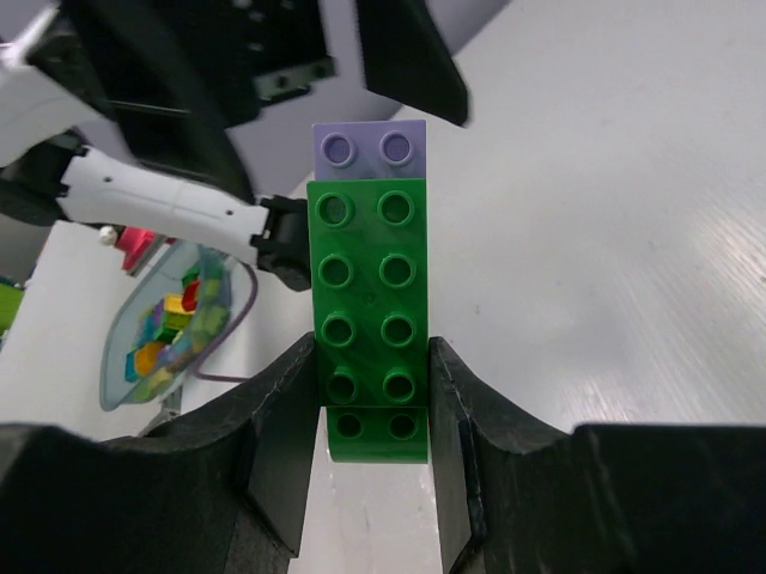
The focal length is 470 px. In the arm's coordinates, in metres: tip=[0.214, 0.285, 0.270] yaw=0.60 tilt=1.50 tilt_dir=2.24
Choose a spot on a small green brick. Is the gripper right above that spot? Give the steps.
Small green brick: at (365, 435)
Spot straight below the gripper: (644, 475)
Offset right in the picture ≈ -0.003 m
Offset up in the picture ≈ -0.028 m, ignoring height (the point only appears above the landing spot because of the viewpoint)
Picture right, in the arm's axes = (cos(yaw), sin(yaw)) = (cos(0.60), sin(0.60)) = (0.825, 0.565)
Picture up, in the arm's axes = (-sin(yaw), cos(yaw)) = (-0.565, 0.825)
Move = offset right × picture right + offset up × picture up = -0.003 × (0.825, 0.565) + (-0.028) × (-0.565, 0.825) = (0.013, -0.025) m
New position = tip + move = (0.214, 0.285) + (0.013, -0.025) = (0.227, 0.260) m
Length of the move = √(0.013² + (-0.025)²) = 0.028 m
Lined up (within 0.02 m)? 0.028 ≥ 0.02, so no
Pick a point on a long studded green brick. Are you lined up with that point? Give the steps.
Long studded green brick: at (368, 227)
Spot straight below the gripper: (644, 475)
Offset right in the picture ≈ 0.027 m, ignoring height (the point only appears left of the landing spot because of the viewpoint)
Offset up in the picture ≈ 0.012 m
Picture right, in the arm's axes = (cos(yaw), sin(yaw)) = (cos(0.60), sin(0.60)) = (0.825, 0.565)
Picture up, in the arm's axes = (-sin(yaw), cos(yaw)) = (-0.565, 0.825)
Move = offset right × picture right + offset up × picture up = 0.027 × (0.825, 0.565) + 0.012 × (-0.565, 0.825) = (0.015, 0.025) m
New position = tip + move = (0.214, 0.285) + (0.015, 0.025) = (0.229, 0.310) m
Length of the move = √(0.015² + 0.025²) = 0.029 m
Lined up (within 0.02 m)? 0.029 ≥ 0.02, so no
